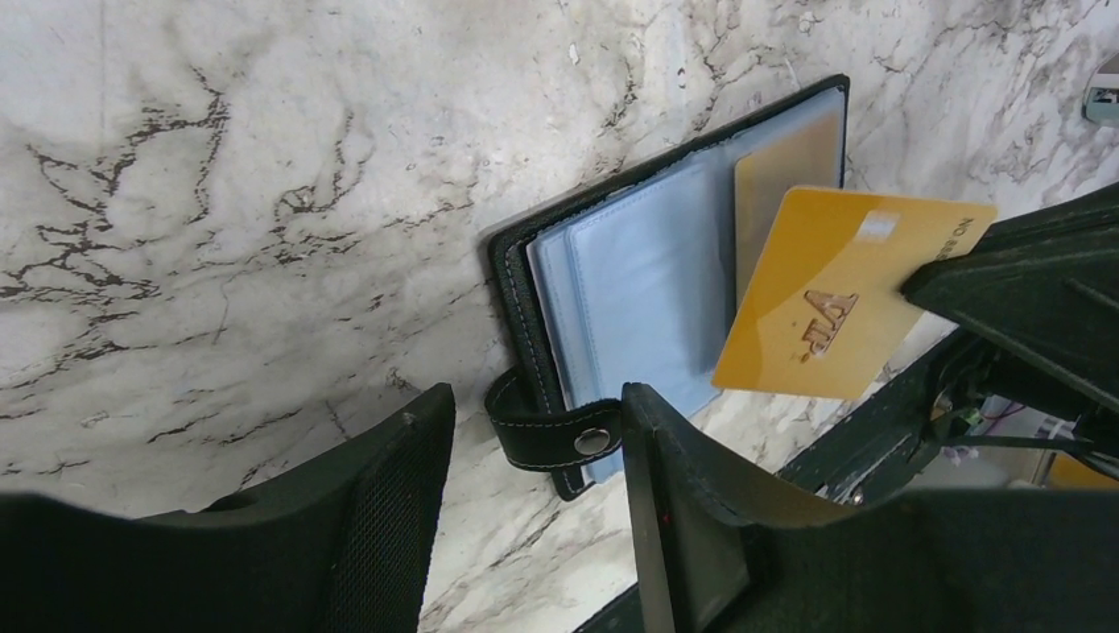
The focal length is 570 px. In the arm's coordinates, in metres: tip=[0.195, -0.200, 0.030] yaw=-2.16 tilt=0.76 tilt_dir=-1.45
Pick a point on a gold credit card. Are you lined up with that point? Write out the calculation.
Gold credit card: at (825, 319)
Where the gripper would land if lowered straight down: (494, 363)
Error right in the image ≈ 0.091 m
Error up in the image ≈ 0.008 m
Image right, in the arm's axes = (cos(yaw), sin(yaw)) = (cos(-2.16), sin(-2.16)) = (-0.556, -0.831)
Image up, in the arm's axes = (-sin(yaw), cos(yaw)) = (0.831, -0.556)
Move = error right × image right + error up × image up = 0.091 × (-0.556, -0.831) + 0.008 × (0.831, -0.556) = (-0.044, -0.080) m
Target = tip + move = (0.195, -0.200) + (-0.044, -0.080) = (0.151, -0.280) m
Length of the move = √((-0.044)² + (-0.080)²) = 0.091 m
Lined up (within 0.02 m)? 0.091 ≥ 0.02, so no
